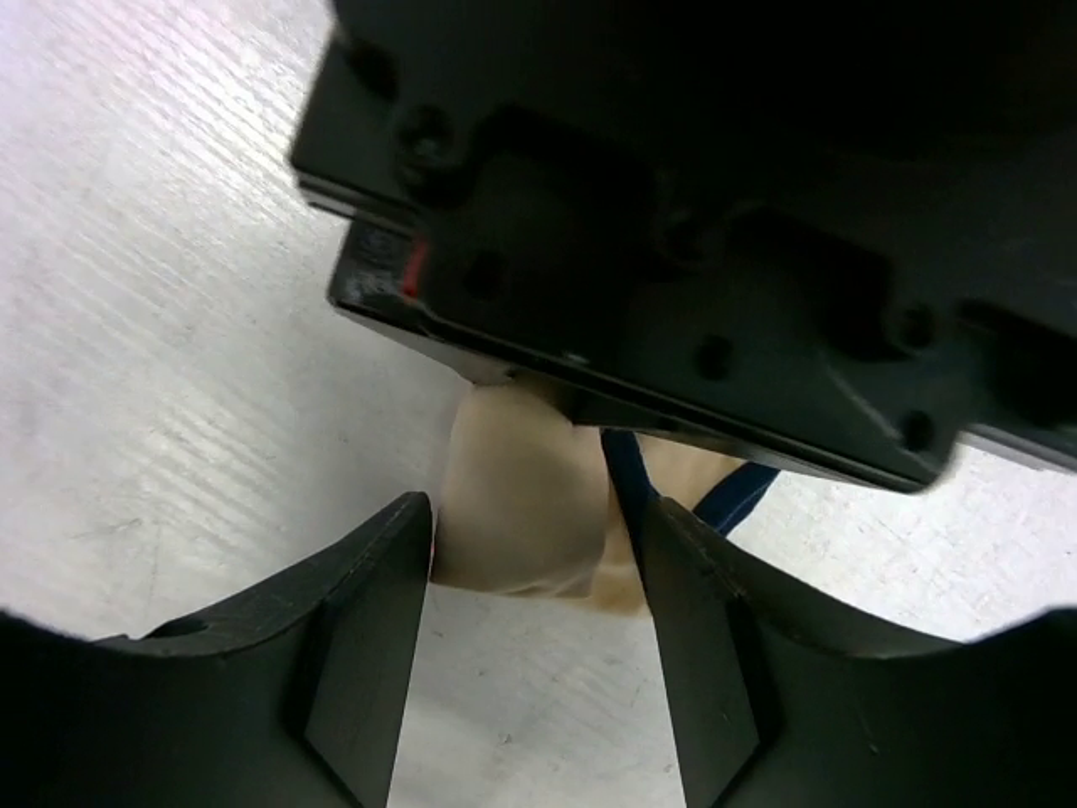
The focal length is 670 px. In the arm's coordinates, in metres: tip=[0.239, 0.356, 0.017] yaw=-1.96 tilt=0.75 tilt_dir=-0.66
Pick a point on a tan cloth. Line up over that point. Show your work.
Tan cloth: at (529, 520)
Where the gripper would land: (522, 485)
Gap right in the picture ≈ -0.001 m
Gap up in the picture ≈ -0.005 m
Picture right, in the arm's axes = (cos(yaw), sin(yaw)) = (cos(-1.96), sin(-1.96)) = (-0.379, -0.925)
Picture up, in the arm's axes = (-sin(yaw), cos(yaw)) = (0.925, -0.379)
Move = gap right × picture right + gap up × picture up = -0.001 × (-0.379, -0.925) + (-0.005) × (0.925, -0.379) = (-0.004, 0.003) m
Target = tip + move = (0.239, 0.356) + (-0.004, 0.003) = (0.235, 0.359) m
Length of the move = √((-0.004)² + 0.003²) = 0.005 m
Lined up before moving (within 0.02 m)? 0.005 < 0.02, so yes
